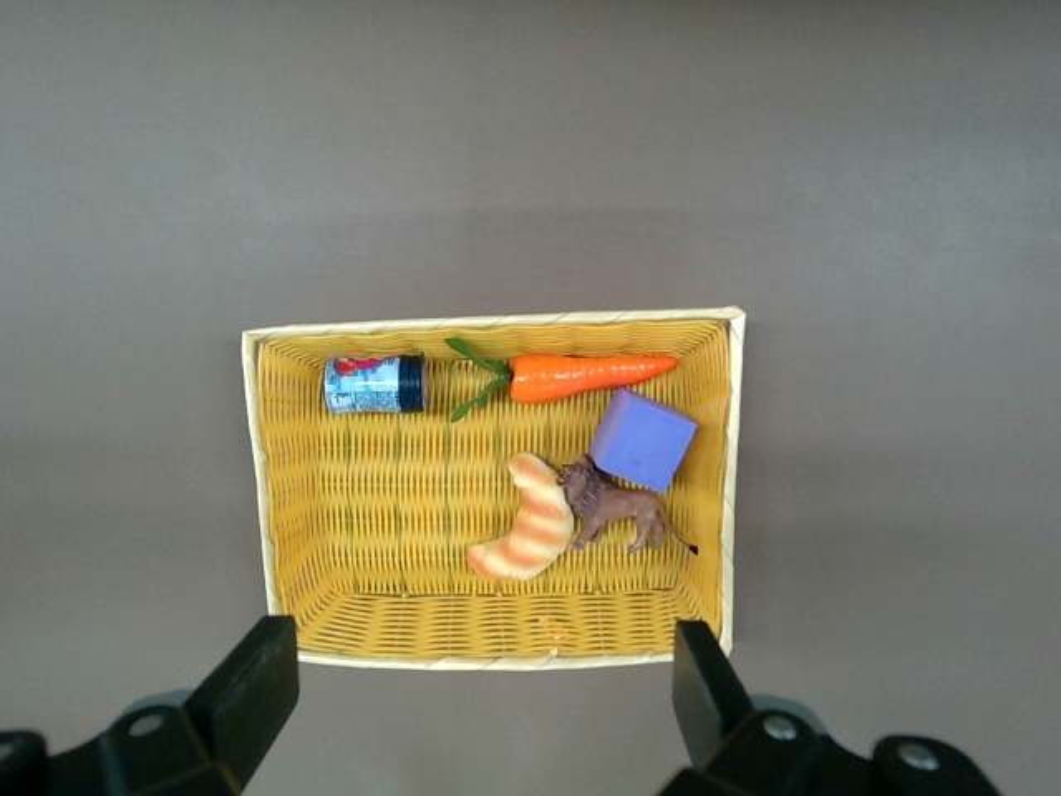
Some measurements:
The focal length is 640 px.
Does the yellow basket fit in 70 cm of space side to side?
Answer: Yes
